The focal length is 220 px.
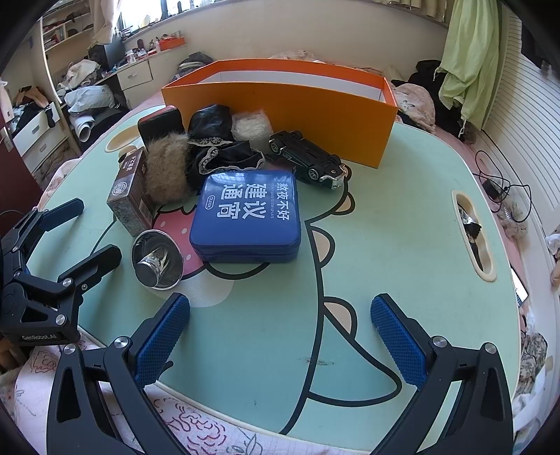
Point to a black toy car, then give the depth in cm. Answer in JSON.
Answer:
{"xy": [308, 159], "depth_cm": 15.0}

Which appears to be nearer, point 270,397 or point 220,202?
point 270,397

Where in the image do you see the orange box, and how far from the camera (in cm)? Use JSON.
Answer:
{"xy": [280, 102], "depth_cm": 15.9}

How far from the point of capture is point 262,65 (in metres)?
0.23

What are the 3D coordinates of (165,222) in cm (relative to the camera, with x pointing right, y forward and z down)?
(-8.6, 14.6, -0.9)

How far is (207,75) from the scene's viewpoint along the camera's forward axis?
0.23 metres

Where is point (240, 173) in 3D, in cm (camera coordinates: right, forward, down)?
(-2.7, 14.2, -4.2)

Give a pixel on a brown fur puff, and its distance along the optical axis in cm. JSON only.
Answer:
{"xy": [166, 172], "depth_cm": 13.4}

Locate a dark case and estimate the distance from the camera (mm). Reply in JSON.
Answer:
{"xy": [159, 123], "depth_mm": 138}

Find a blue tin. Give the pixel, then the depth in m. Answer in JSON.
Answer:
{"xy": [247, 217], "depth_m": 0.120}

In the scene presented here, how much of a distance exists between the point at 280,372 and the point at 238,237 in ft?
0.24

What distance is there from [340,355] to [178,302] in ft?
0.29

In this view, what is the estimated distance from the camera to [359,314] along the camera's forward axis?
0.11 metres

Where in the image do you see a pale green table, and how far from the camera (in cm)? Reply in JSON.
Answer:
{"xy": [403, 224], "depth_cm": 14.5}

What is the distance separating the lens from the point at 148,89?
1.03 meters

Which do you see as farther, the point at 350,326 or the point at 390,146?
the point at 390,146

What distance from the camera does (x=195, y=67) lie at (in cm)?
109.8

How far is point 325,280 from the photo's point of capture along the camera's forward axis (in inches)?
4.75

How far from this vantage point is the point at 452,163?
20.4 centimetres

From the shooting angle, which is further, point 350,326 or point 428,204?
point 428,204

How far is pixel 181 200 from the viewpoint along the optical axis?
15.8 centimetres

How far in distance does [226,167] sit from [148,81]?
61.00 inches

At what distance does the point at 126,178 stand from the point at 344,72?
26.8cm
